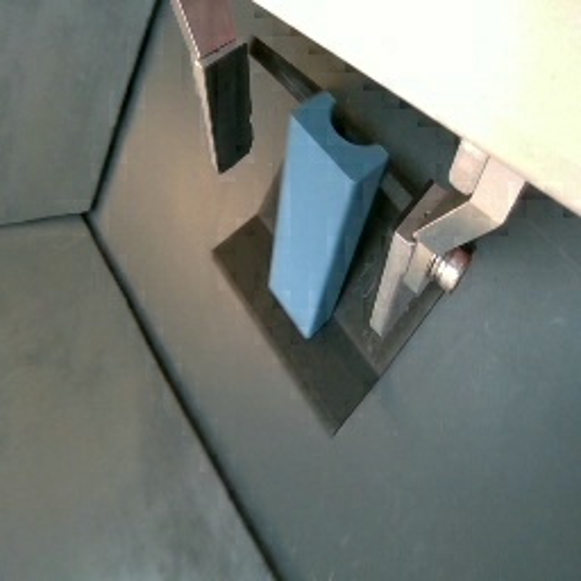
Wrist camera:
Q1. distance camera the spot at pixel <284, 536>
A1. 271 mm

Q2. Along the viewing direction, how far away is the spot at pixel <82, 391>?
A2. 315 mm

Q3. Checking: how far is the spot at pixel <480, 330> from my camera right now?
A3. 190 mm

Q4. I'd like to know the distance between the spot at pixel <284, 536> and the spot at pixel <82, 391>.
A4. 200 mm

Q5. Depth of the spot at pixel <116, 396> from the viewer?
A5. 314 mm

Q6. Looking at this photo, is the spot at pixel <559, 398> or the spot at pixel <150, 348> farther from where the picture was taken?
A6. the spot at pixel <150, 348>

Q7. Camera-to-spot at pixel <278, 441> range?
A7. 268 mm

